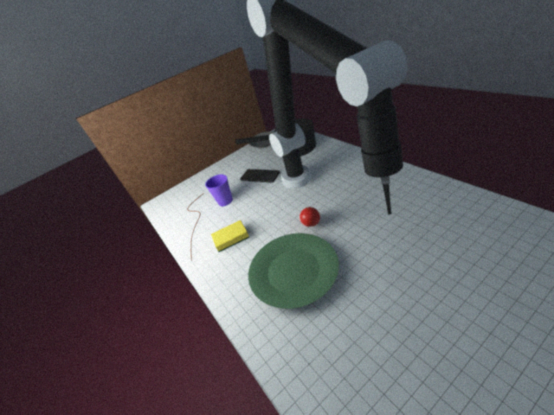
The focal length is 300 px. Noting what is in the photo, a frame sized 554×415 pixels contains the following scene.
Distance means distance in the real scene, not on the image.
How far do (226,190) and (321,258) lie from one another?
452 mm

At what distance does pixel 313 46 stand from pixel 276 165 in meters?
0.67

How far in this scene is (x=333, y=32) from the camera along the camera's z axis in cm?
58.5

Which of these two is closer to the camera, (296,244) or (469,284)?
(469,284)

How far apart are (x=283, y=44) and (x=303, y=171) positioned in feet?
1.49

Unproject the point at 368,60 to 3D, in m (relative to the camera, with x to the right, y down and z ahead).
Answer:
(0.155, -0.249, 0.507)

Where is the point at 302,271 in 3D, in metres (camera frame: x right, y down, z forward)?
(0.069, 0.174, 0.808)

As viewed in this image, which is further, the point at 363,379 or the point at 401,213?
the point at 401,213

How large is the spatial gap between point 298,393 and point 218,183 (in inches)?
29.85

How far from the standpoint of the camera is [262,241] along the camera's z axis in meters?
0.94

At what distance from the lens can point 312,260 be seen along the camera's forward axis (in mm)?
829

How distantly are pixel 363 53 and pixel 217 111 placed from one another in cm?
117.3

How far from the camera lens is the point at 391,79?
1.741ft

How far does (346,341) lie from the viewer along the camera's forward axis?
2.125 ft

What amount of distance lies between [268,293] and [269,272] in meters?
0.07

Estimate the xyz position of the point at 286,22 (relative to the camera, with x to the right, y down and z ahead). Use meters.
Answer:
(0.022, -0.402, 0.651)

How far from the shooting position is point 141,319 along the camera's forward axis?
65.13 inches

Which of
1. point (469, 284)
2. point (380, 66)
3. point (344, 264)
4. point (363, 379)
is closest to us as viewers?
point (380, 66)

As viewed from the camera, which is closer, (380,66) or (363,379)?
(380,66)

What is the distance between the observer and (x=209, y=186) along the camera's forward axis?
1114mm

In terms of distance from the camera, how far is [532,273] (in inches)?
26.01

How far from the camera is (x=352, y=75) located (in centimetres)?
52.9

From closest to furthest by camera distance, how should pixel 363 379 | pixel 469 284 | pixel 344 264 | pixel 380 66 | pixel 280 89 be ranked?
pixel 380 66, pixel 363 379, pixel 469 284, pixel 344 264, pixel 280 89
